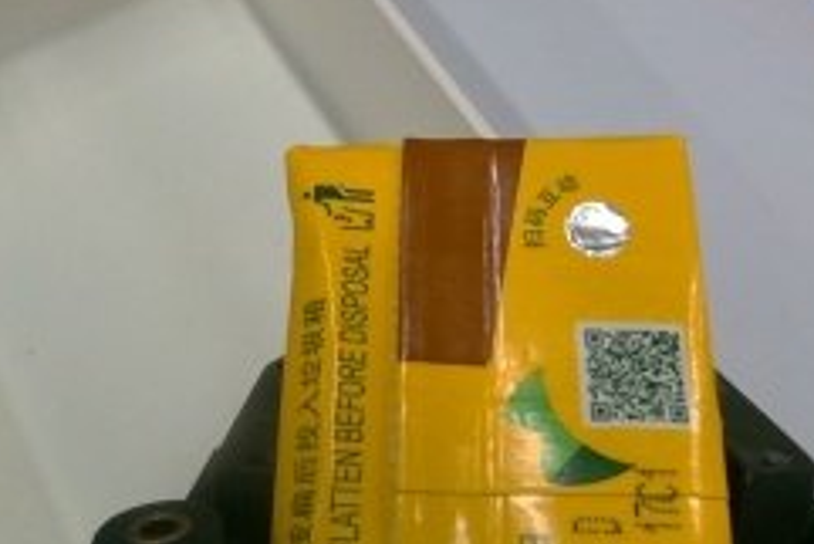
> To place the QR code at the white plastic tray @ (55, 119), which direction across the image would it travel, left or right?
Left.
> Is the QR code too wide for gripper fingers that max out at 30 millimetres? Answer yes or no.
No.
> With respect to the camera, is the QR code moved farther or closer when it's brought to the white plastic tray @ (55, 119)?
Farther.
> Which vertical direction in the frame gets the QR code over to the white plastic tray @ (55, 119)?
Up.
